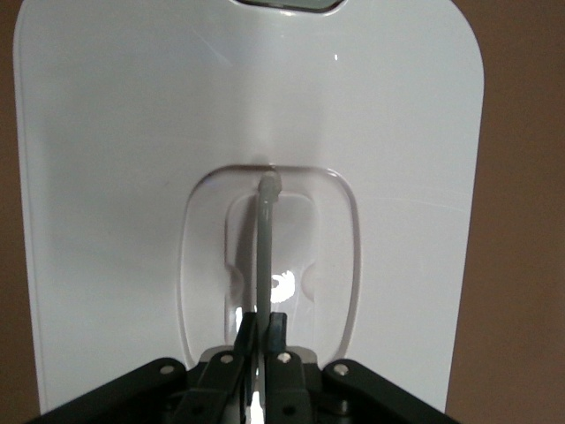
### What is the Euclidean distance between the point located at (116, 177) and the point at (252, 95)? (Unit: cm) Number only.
7.6

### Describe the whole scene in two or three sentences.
A glossy white plastic object with rounded upper corners and a cut-out at its top edge lies on a plain brown surface. In its middle is a rounded rectangular shape that looks clear or pale, with a thin grey strip running down from its top edge. Black gripper jaws reach in from the bottom of the photo on either side of the strip, and bright light reflects off the shiny surfaces.

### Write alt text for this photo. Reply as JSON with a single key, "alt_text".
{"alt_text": "Black gripper jaws on either side of a thin grey strip, above a glossy white panel with rounded corners on a brown surface."}

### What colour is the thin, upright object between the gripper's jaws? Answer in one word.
Grey

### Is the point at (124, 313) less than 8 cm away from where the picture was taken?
nope

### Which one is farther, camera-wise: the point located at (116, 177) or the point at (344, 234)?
point at (344, 234)

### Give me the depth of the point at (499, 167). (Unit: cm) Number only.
36.4

